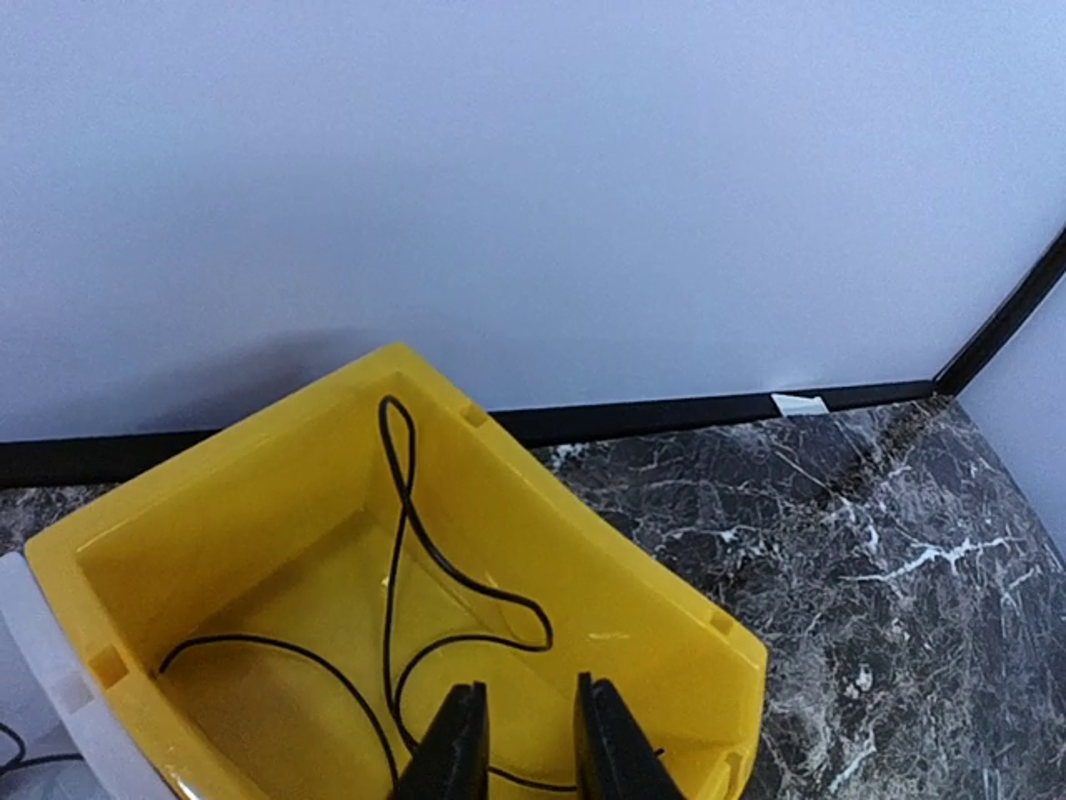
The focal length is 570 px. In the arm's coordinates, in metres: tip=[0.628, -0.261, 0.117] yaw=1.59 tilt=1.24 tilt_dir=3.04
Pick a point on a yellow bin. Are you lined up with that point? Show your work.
Yellow bin: pixel (260, 532)
Where the gripper would land, going straight down: (430, 774)
Offset right in the picture ≈ -0.065 m
Offset up in the picture ≈ 0.057 m
Picture right, in the arm's axes = (cos(yaw), sin(yaw)) = (cos(1.59), sin(1.59)) = (-0.019, 1.000)
Picture up, in the arm's axes = (-sin(yaw), cos(yaw)) = (-1.000, -0.019)
Move = offset right × picture right + offset up × picture up = -0.065 × (-0.019, 1.000) + 0.057 × (-1.000, -0.019) = (-0.056, -0.066) m
Goal = tip + move = (0.628, -0.261) + (-0.056, -0.066) = (0.572, -0.327) m
Distance to move = √((-0.056)² + (-0.066)²) = 0.087 m
Lined up (within 0.02 m)? 0.087 ≥ 0.02, so no
